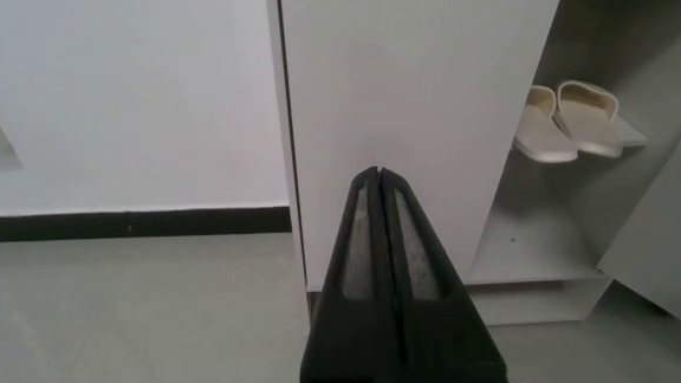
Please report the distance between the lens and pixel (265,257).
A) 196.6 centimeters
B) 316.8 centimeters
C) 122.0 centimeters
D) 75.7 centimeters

D) 75.7 centimeters

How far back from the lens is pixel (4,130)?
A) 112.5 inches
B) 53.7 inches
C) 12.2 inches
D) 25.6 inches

D) 25.6 inches

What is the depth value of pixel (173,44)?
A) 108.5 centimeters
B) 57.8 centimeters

B) 57.8 centimeters

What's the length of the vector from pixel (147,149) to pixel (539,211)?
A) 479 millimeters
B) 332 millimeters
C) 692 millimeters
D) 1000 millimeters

C) 692 millimeters

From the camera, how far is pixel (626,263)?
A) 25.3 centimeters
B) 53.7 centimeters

B) 53.7 centimeters

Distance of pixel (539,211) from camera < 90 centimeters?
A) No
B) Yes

B) Yes

